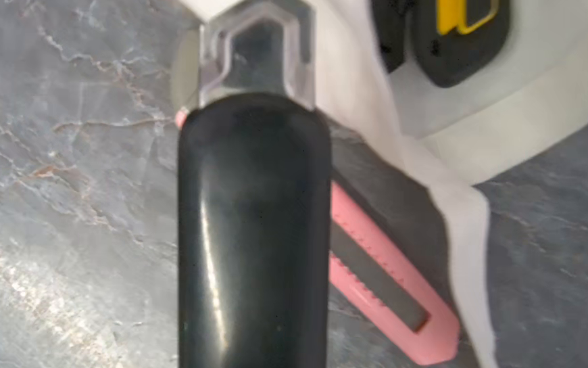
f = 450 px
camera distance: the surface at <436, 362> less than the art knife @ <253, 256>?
No

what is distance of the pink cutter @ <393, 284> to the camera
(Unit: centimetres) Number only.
19.2

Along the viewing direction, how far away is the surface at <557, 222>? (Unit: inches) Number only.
8.0

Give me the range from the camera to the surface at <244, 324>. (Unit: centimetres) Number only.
7.4

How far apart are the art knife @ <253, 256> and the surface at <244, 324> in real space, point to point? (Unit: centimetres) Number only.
1.1

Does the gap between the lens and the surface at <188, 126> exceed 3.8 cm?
Yes

